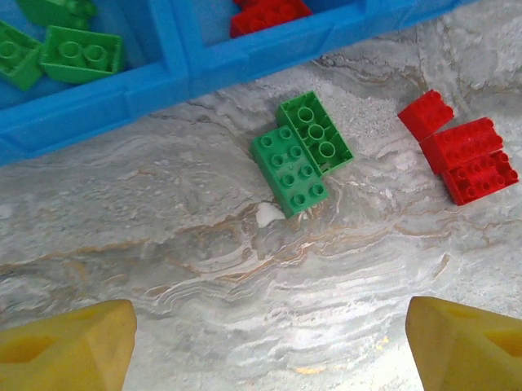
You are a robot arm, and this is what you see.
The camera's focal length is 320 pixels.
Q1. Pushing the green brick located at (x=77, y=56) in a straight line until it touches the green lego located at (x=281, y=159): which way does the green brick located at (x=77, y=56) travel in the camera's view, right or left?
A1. right

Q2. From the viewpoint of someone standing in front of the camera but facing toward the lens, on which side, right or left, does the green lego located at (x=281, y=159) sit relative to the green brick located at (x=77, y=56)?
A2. left

